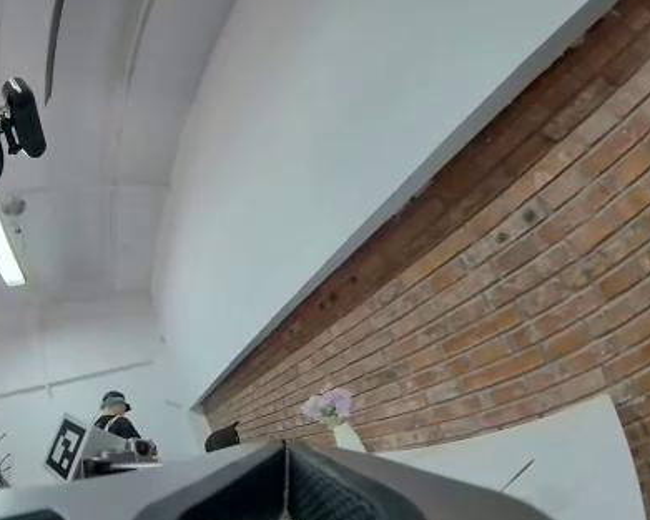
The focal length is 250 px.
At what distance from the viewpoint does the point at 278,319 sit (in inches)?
42.75

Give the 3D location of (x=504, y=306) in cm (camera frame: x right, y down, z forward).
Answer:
(46.6, 9.8, 58.9)

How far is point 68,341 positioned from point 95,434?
3.370 metres

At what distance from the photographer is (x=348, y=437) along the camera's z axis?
64.5 centimetres

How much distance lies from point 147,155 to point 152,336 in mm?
2153

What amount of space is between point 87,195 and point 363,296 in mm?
2389

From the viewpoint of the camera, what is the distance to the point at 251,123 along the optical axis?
1095 mm

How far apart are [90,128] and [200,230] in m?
1.193

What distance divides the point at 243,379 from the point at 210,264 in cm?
82.3

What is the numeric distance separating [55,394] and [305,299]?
9.875 ft

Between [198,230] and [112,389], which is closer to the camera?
[198,230]

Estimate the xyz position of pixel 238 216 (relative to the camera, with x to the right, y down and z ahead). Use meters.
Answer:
(-0.409, -0.219, 1.182)

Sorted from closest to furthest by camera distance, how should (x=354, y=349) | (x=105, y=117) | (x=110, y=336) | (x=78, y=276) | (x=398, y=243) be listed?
1. (x=398, y=243)
2. (x=354, y=349)
3. (x=105, y=117)
4. (x=78, y=276)
5. (x=110, y=336)

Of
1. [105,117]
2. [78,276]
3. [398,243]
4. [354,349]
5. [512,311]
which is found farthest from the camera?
[78,276]

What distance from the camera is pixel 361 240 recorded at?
0.817m

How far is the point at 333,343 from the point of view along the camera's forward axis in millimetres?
986

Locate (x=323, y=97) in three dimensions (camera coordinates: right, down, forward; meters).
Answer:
(0.008, -0.546, 0.811)

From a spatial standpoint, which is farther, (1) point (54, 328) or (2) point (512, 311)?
(1) point (54, 328)

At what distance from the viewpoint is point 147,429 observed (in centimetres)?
186.1

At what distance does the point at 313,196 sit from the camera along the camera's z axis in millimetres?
848

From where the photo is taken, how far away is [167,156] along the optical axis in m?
1.857

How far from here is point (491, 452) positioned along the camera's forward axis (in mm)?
476

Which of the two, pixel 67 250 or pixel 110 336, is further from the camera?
pixel 110 336
